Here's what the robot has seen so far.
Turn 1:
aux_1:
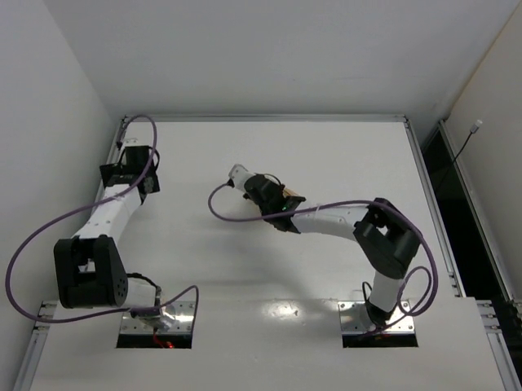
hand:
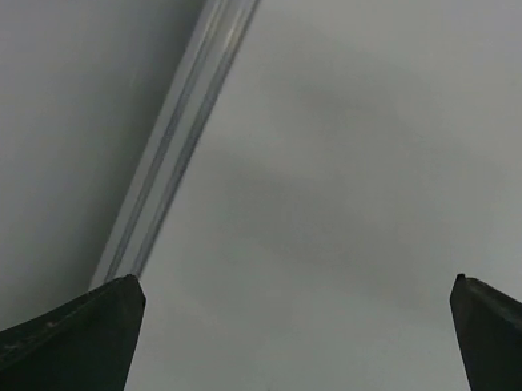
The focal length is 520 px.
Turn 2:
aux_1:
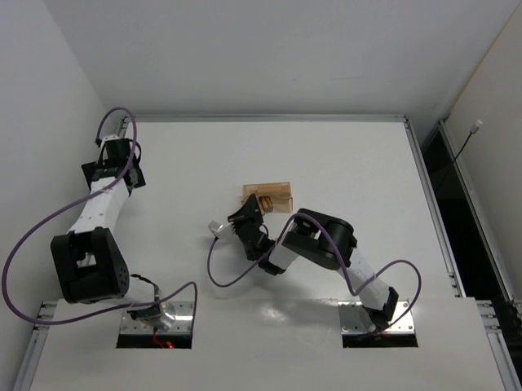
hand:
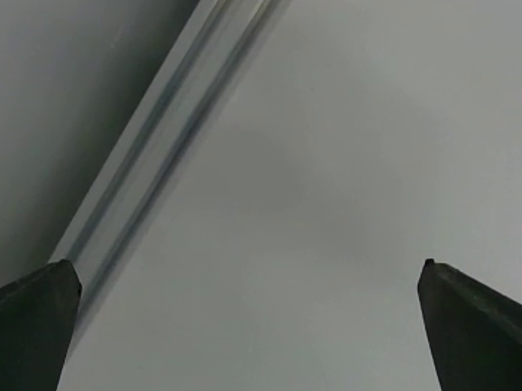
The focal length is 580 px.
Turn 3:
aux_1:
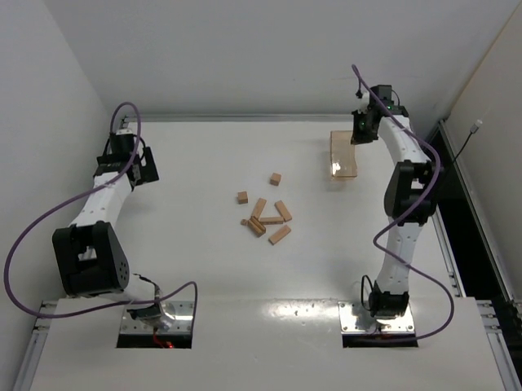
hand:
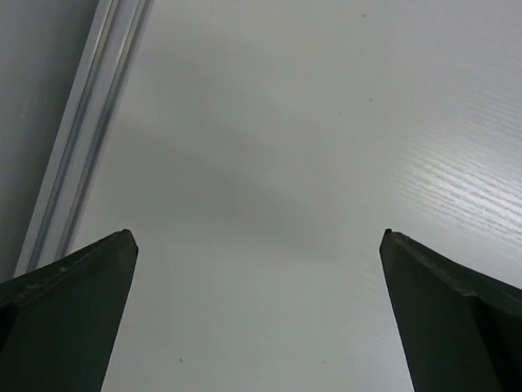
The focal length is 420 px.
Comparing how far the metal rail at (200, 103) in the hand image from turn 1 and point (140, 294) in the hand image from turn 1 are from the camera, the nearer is point (140, 294) in the hand image from turn 1.
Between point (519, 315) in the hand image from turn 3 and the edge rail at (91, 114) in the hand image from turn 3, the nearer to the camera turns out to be point (519, 315) in the hand image from turn 3.
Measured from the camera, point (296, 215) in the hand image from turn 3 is 279 mm away.
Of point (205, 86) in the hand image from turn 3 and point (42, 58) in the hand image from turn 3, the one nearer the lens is point (205, 86) in the hand image from turn 3.
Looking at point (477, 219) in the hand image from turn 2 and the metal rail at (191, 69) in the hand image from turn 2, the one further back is the metal rail at (191, 69) in the hand image from turn 2.
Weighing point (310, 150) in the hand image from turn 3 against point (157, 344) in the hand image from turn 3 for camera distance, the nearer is point (310, 150) in the hand image from turn 3.
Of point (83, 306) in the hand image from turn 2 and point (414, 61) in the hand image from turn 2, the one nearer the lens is point (414, 61) in the hand image from turn 2.
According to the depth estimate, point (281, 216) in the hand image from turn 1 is 295 mm from the camera.
